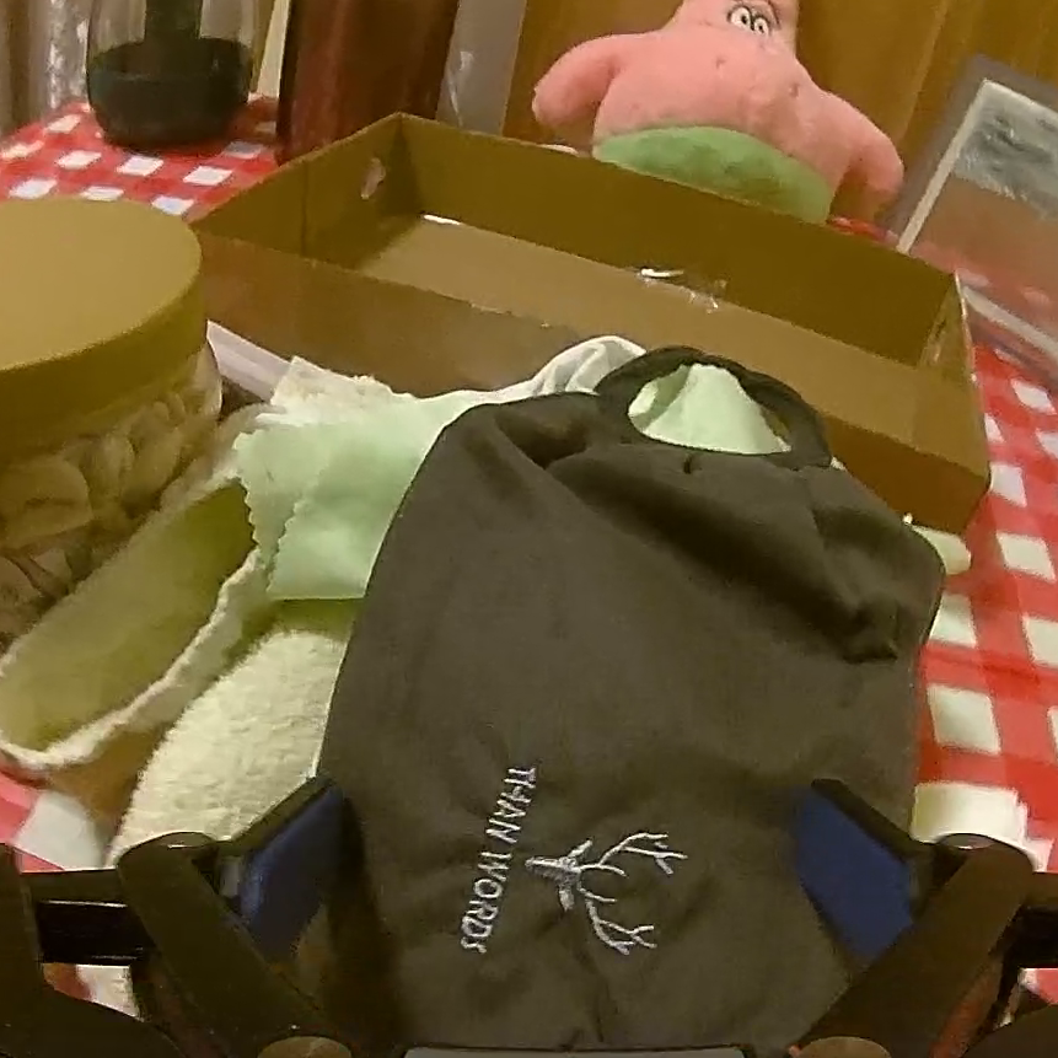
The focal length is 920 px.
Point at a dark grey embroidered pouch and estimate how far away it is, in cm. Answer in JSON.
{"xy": [638, 660], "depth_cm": 16.3}
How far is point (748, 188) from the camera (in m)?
0.510
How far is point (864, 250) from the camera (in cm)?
46.6
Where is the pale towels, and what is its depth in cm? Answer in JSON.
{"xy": [232, 697], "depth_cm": 19.1}
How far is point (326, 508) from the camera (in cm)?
19.3
